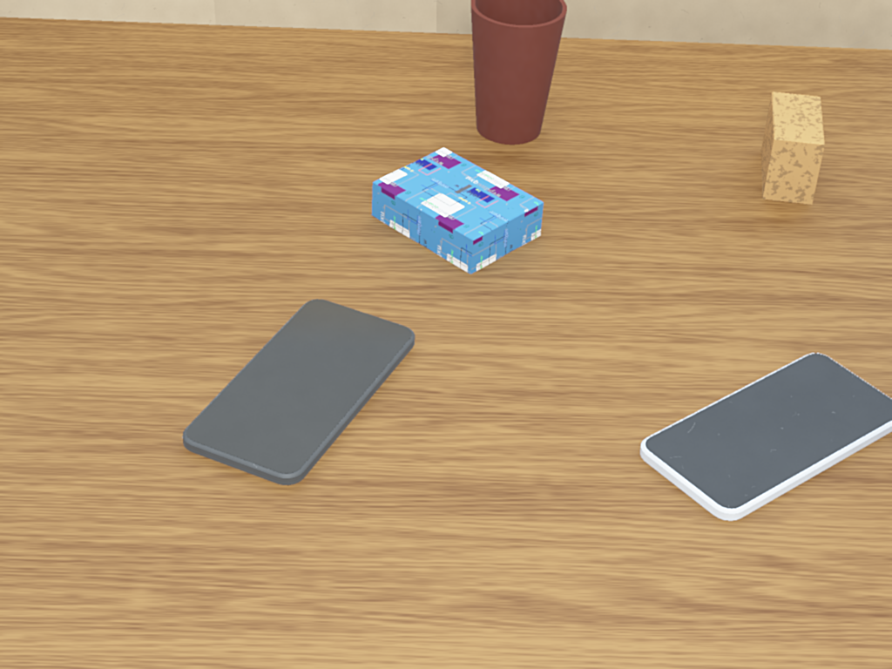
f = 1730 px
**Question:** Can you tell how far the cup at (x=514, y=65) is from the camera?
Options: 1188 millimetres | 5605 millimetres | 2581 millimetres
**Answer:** 1188 millimetres

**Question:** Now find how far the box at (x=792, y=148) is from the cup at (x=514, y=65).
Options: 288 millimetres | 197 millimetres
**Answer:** 197 millimetres

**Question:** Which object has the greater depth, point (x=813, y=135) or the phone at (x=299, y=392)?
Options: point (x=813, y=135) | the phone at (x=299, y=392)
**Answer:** point (x=813, y=135)

